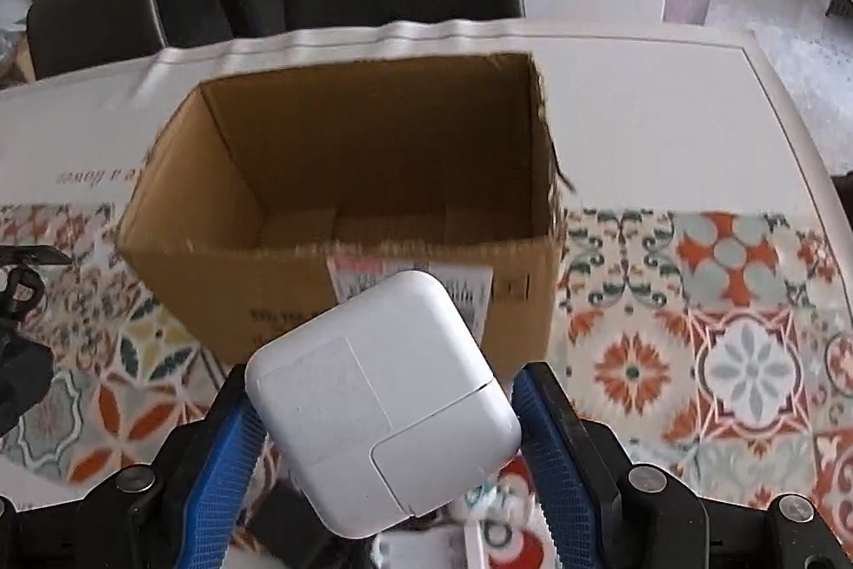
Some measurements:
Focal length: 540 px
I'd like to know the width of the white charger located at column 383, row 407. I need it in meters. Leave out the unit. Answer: 0.040
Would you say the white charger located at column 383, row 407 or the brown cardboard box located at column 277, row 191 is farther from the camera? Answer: brown cardboard box
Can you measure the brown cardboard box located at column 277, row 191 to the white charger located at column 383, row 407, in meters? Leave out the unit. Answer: 0.342
